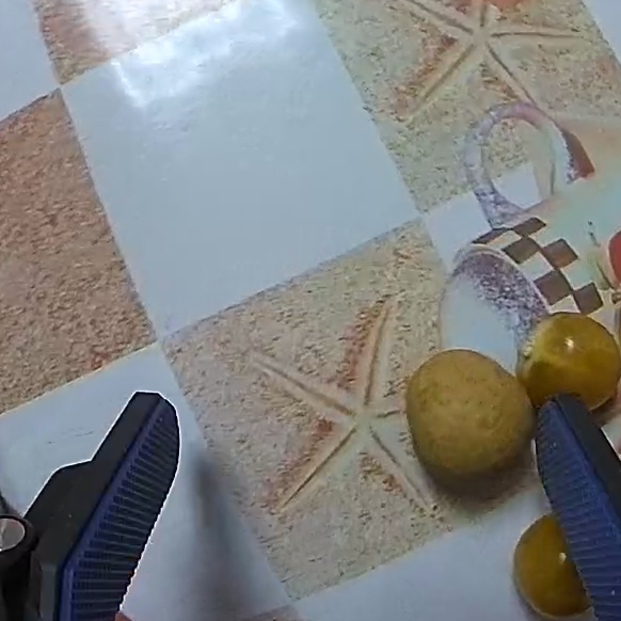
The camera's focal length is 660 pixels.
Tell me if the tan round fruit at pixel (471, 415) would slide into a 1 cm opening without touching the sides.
No.
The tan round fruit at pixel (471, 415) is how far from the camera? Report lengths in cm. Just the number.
11.9
